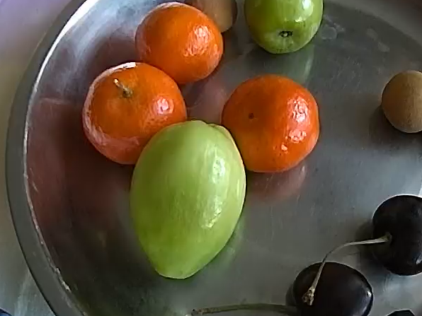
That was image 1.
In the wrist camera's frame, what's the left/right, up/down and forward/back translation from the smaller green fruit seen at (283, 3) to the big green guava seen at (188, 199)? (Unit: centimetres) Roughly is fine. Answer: left by 4 centimetres, down by 8 centimetres and back by 4 centimetres
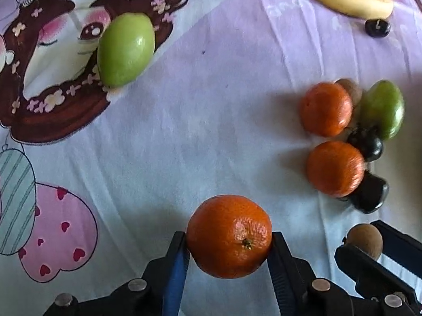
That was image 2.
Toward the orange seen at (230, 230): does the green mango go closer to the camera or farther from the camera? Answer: closer
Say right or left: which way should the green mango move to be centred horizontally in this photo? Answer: left
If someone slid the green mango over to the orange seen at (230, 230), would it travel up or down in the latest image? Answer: down
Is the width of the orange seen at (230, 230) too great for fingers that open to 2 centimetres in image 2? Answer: yep
